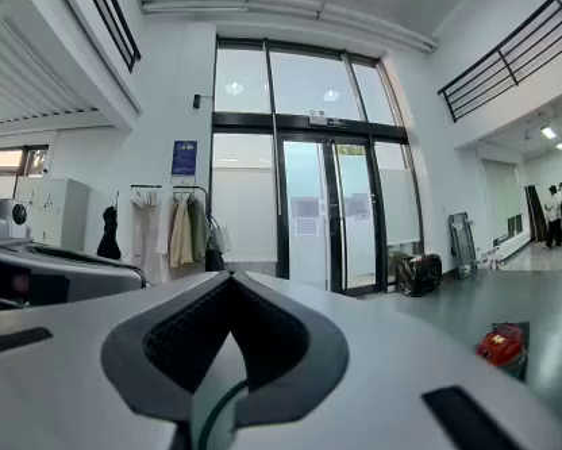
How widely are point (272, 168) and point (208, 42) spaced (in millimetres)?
2400

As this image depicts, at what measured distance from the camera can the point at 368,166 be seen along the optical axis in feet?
11.09

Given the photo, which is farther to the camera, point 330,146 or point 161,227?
point 330,146

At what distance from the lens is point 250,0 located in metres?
2.19

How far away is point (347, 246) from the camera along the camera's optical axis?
3187 mm

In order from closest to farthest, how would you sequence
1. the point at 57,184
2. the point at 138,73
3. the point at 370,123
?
the point at 57,184 < the point at 138,73 < the point at 370,123

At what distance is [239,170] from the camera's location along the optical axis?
8.913 ft

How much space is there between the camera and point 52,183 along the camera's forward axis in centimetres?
136.0

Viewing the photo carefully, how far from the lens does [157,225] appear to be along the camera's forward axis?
1890mm

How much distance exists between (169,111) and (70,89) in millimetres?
1327

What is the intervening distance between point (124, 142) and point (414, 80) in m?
5.64

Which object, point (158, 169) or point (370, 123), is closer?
point (158, 169)

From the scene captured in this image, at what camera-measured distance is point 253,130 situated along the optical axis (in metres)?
2.77

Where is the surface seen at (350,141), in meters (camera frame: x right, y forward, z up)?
(1.233, 3.303, 1.362)

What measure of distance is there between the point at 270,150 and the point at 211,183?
100.2 cm

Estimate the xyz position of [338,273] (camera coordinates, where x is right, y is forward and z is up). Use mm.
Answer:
(848, 3131, -724)

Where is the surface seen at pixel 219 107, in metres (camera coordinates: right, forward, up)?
(-0.868, 2.585, 1.731)

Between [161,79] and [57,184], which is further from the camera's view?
[161,79]

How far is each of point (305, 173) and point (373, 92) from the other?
8.308ft

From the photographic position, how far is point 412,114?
3397 mm

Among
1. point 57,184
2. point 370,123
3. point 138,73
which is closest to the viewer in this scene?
point 57,184

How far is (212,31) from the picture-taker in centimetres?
234.5

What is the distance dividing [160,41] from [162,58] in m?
0.47
